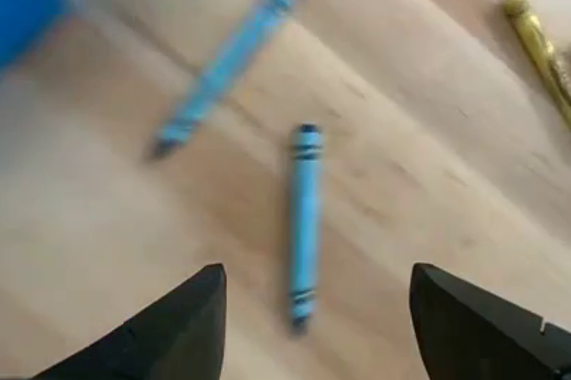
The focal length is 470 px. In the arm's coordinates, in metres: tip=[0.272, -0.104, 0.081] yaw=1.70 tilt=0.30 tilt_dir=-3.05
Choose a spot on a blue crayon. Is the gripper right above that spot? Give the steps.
Blue crayon: at (304, 221)
Spot straight below the gripper: (304, 231)
Gap right in the picture ≈ 0.000 m
Gap up in the picture ≈ 0.004 m
Picture right, in the arm's axes = (cos(yaw), sin(yaw)) = (cos(1.70), sin(1.70)) = (-0.129, 0.992)
Picture up, in the arm's axes = (-sin(yaw), cos(yaw)) = (-0.992, -0.129)
Move = gap right × picture right + gap up × picture up = 0.000 × (-0.129, 0.992) + 0.004 × (-0.992, -0.129) = (-0.004, -0.001) m
New position = tip + move = (0.272, -0.104) + (-0.004, -0.001) = (0.268, -0.105) m
Distance to move = √((-0.004)² + (-0.001)²) = 0.004 m
Lined up (within 0.02 m)? 0.004 < 0.02, so yes
